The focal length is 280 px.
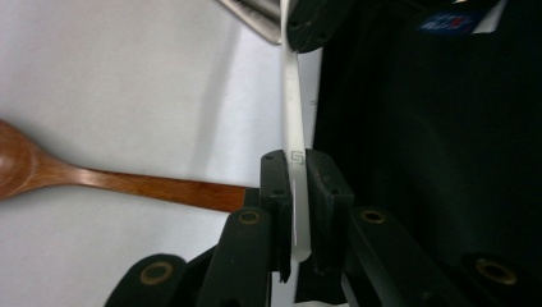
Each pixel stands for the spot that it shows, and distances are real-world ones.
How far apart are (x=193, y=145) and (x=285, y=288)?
0.313 ft

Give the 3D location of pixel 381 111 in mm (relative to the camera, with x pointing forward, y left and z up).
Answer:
(220, -88, 33)

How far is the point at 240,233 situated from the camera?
0.214 ft

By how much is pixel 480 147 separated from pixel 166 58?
22.2 cm

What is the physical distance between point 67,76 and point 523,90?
0.286m

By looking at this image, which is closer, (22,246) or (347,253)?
(347,253)

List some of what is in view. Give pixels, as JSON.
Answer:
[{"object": "thin utensil handle", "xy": [294, 186]}]

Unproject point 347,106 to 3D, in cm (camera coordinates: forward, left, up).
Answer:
(22.7, -6.2, 3.8)

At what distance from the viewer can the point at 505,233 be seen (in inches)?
7.14

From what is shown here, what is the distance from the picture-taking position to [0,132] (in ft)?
0.389

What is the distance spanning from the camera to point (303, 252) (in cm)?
8.5

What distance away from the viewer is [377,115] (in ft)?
0.721

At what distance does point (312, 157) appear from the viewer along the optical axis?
0.099 metres

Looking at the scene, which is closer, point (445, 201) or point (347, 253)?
point (347, 253)

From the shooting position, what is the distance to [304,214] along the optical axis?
0.294ft

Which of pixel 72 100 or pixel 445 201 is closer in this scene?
pixel 72 100

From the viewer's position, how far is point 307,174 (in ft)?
0.317

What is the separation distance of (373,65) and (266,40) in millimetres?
108
